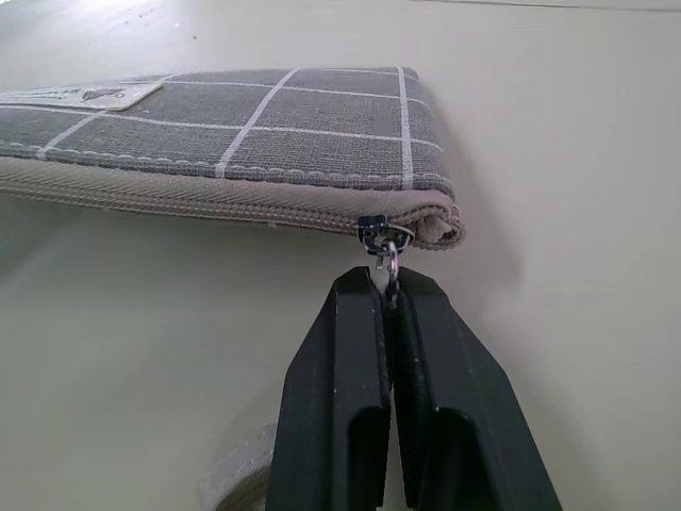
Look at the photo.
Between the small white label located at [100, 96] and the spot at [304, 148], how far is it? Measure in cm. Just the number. 7.8
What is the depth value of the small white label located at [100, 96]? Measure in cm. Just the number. 13.4
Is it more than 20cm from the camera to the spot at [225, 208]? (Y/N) N.
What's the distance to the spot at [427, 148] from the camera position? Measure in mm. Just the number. 108
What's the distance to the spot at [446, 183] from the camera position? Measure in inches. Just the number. 3.8
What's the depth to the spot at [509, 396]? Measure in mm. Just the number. 62
